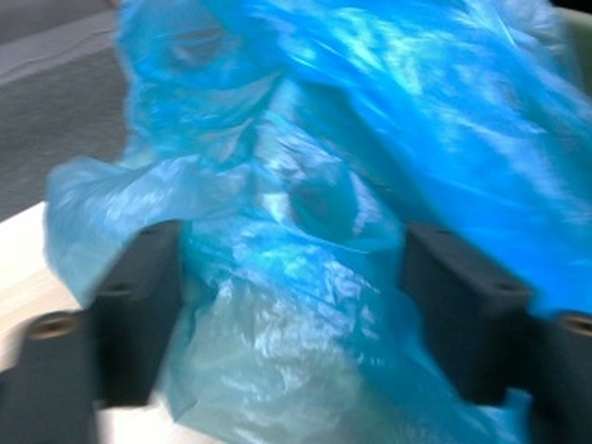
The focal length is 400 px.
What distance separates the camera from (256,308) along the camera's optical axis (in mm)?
97

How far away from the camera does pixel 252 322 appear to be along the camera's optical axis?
0.315 ft

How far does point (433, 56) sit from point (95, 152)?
3.884 ft

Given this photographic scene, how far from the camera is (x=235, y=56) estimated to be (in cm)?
13.0

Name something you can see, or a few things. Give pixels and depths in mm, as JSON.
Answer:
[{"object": "bag", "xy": [304, 139], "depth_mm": 117}]

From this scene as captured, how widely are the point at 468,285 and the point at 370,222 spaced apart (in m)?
0.043

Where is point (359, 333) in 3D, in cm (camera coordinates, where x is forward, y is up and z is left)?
(10.0, -2.7, -1.5)

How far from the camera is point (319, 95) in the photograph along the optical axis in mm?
118

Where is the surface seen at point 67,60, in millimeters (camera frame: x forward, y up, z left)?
(1303, 555, 782)

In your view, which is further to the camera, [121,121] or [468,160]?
[121,121]

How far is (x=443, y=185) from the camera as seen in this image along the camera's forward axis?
0.112m

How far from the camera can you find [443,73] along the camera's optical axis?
0.124 meters

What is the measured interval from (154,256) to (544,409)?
0.071m

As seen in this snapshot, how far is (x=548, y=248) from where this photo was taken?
0.386 ft

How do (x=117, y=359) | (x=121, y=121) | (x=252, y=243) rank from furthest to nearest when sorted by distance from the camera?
(x=121, y=121)
(x=252, y=243)
(x=117, y=359)

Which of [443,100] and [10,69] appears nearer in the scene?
[443,100]

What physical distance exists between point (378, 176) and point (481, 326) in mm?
55

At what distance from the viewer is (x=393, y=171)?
4.48 inches
